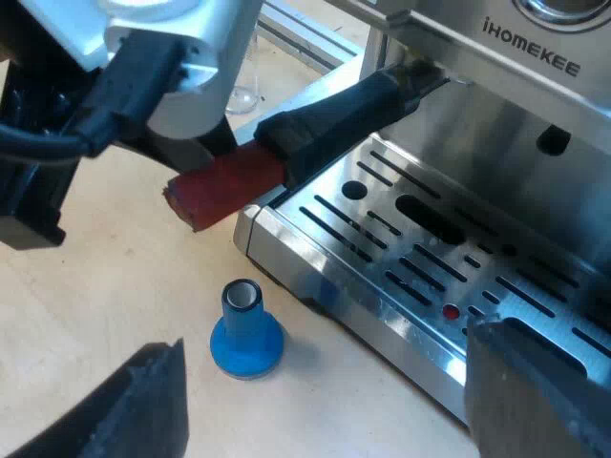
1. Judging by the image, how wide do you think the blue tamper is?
0.047 m.
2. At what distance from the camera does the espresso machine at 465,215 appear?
0.418 m.
